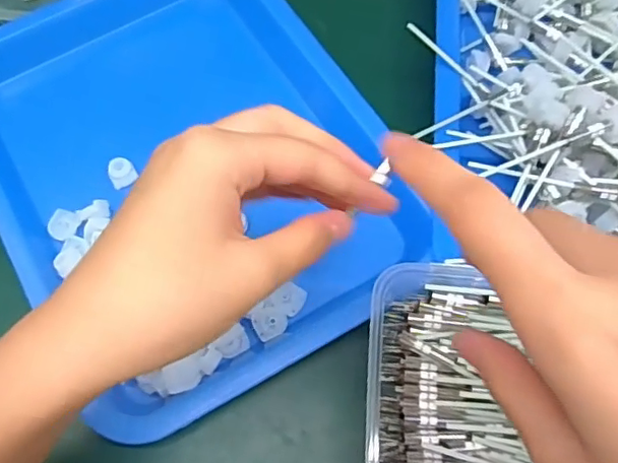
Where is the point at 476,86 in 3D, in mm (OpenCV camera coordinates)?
(97, -87, 361)

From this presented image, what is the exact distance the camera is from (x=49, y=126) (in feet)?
1.20

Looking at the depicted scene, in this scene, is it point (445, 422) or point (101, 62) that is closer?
point (445, 422)

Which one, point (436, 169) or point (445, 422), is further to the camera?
point (445, 422)

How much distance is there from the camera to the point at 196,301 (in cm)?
18.3

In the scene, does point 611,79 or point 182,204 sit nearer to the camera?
point 182,204

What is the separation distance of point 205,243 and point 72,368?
5.8cm

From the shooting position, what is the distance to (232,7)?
0.39 metres

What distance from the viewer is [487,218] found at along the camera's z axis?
16.2cm

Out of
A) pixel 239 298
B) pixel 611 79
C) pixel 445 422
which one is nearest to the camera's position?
pixel 239 298

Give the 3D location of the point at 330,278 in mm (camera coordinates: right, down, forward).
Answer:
(10, 27, 320)

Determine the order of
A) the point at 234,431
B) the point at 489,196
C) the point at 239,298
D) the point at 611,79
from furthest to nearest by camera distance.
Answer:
the point at 611,79
the point at 234,431
the point at 239,298
the point at 489,196

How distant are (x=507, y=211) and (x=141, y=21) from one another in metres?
0.32

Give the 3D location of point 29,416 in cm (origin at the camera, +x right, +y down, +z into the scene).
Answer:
(-8.7, 5.8, 16.4)

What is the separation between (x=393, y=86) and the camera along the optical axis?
0.39 meters

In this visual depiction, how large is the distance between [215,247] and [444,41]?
250 mm

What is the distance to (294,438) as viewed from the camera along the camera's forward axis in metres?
0.30

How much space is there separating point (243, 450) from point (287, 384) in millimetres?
42

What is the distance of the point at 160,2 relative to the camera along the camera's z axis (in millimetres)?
386

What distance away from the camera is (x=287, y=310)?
12.39 inches

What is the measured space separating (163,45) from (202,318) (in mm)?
269

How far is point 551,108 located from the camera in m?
0.33

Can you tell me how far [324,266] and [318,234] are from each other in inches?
4.21
